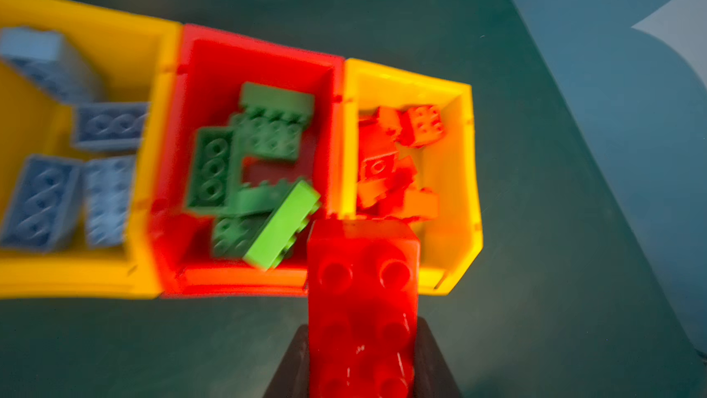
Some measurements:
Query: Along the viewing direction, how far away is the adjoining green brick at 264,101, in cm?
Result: 24.7 cm.
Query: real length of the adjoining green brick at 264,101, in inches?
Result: 2.5 in.
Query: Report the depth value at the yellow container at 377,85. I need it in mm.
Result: 246 mm.
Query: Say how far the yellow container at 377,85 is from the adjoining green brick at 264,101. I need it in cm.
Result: 10.1 cm.
